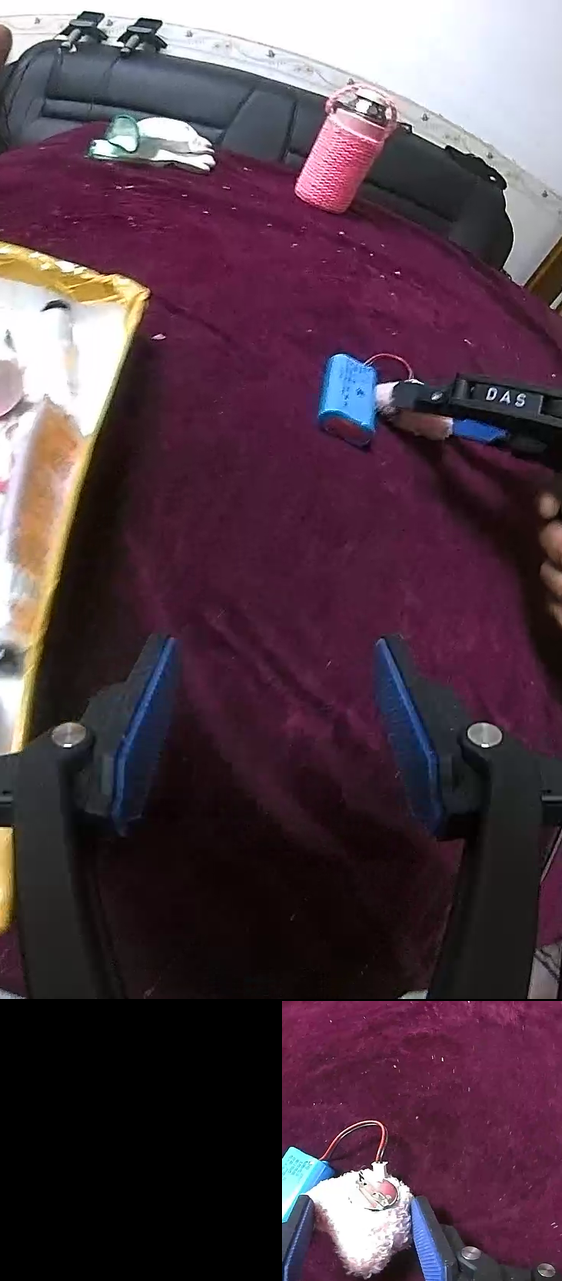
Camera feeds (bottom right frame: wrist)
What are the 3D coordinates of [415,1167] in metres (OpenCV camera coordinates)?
(-0.003, 0.014, 0.144)

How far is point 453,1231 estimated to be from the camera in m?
0.093

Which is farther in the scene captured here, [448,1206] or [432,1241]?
[448,1206]

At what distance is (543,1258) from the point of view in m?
0.110

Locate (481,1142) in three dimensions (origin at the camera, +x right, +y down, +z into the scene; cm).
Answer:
(3.3, 0.1, 14.6)

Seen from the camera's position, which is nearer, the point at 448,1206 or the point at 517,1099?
the point at 448,1206

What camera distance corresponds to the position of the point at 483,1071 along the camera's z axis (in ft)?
0.566

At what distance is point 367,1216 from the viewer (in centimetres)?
9.8

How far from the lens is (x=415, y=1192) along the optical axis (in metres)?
0.137

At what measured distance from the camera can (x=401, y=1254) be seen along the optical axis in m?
0.121

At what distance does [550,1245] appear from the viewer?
0.113 metres

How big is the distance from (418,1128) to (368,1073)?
0.064 metres

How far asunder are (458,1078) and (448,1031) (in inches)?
2.06

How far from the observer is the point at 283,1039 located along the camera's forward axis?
24.0cm

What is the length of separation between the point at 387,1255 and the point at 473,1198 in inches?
2.13

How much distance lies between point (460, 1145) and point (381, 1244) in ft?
0.239

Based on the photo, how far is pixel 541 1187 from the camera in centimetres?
12.8

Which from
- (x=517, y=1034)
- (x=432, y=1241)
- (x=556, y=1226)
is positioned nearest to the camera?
(x=432, y=1241)

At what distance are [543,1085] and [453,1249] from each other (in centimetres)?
12.6

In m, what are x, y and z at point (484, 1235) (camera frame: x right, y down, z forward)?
(0.032, 0.045, 0.121)

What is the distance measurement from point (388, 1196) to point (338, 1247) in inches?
1.16

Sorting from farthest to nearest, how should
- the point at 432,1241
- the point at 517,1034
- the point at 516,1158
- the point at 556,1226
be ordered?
1. the point at 517,1034
2. the point at 516,1158
3. the point at 556,1226
4. the point at 432,1241

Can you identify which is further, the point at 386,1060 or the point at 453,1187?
the point at 386,1060
